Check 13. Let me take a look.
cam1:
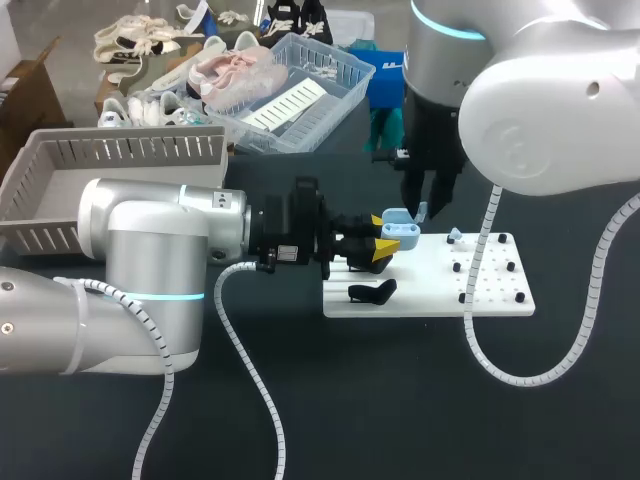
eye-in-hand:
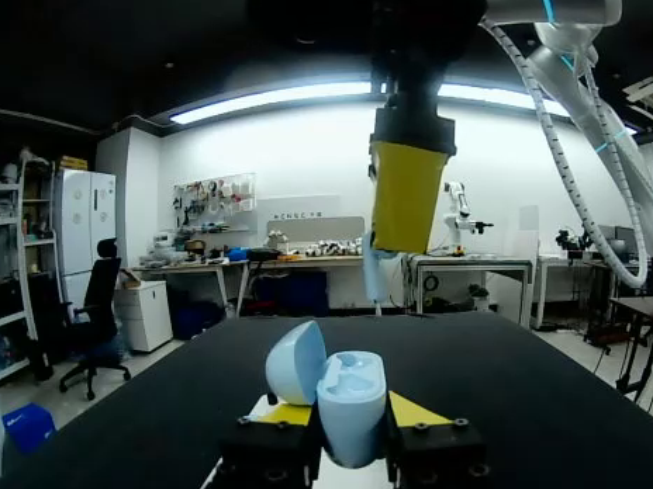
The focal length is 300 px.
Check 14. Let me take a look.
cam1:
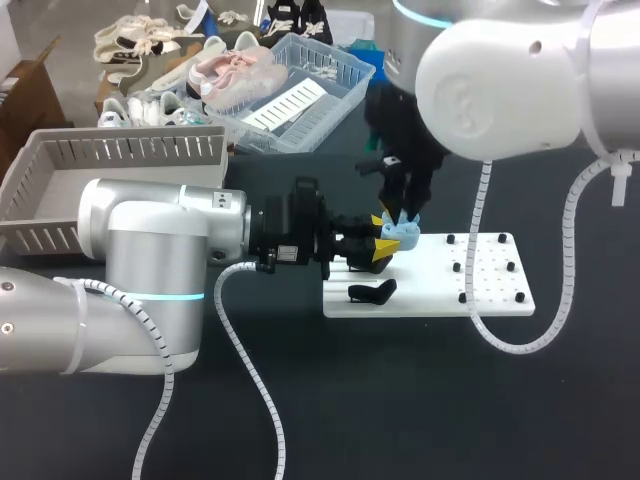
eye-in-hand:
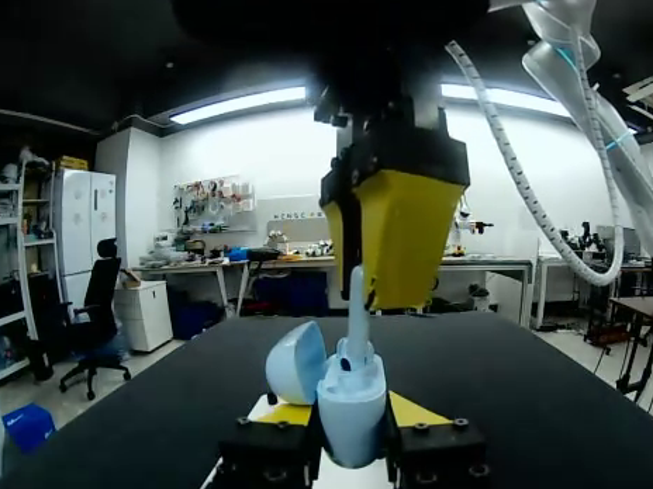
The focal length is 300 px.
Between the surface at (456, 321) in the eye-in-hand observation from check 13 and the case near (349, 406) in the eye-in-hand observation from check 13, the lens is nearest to the case near (349, 406) in the eye-in-hand observation from check 13.
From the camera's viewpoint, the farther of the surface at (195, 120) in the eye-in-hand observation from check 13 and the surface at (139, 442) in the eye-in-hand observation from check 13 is the surface at (195, 120) in the eye-in-hand observation from check 13.
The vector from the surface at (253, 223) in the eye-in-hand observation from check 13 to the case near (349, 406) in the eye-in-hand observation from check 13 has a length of 11 feet.
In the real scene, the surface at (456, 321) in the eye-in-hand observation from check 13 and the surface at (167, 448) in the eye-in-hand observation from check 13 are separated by 2 feet, point to point.
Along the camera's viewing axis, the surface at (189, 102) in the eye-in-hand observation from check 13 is 10 feet out.
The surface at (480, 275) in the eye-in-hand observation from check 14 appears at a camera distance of 9 feet.
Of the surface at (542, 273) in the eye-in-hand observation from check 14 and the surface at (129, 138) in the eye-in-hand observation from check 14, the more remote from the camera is the surface at (129, 138) in the eye-in-hand observation from check 14.
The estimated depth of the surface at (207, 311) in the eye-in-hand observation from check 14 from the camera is 9 feet.
